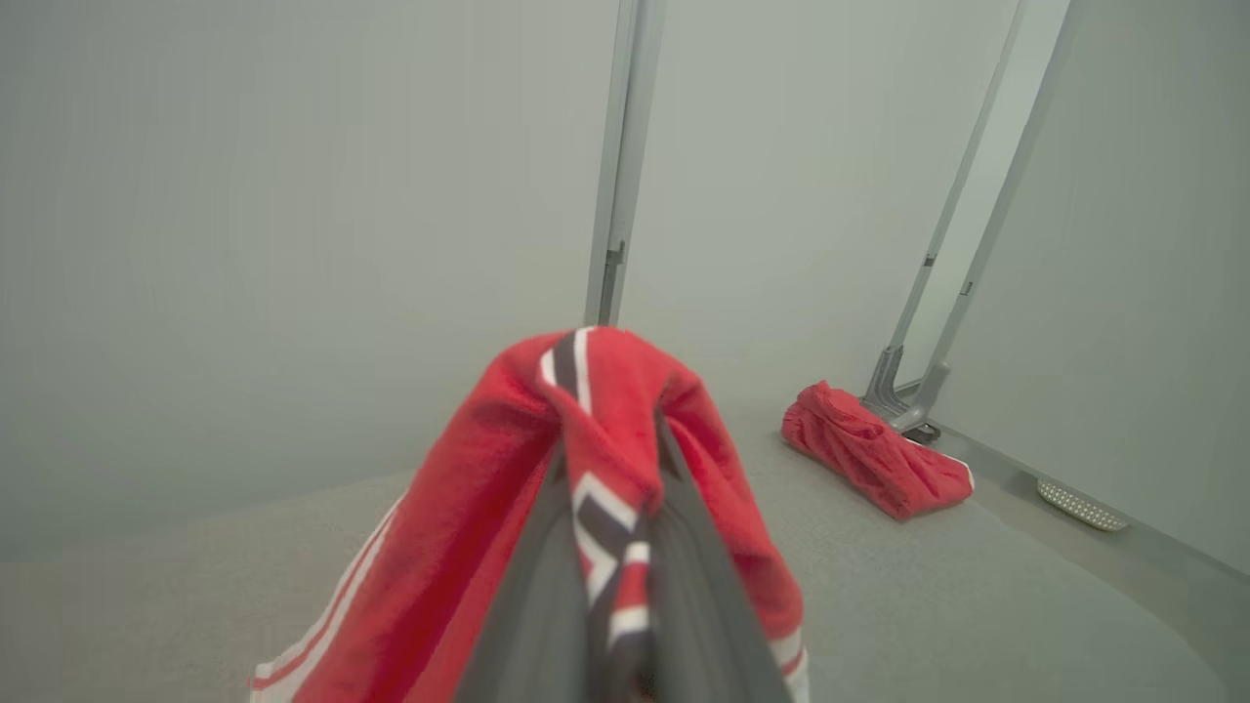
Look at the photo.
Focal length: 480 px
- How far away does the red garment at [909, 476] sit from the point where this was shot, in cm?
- around 41.1 centimetres
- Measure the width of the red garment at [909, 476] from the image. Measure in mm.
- around 60 millimetres
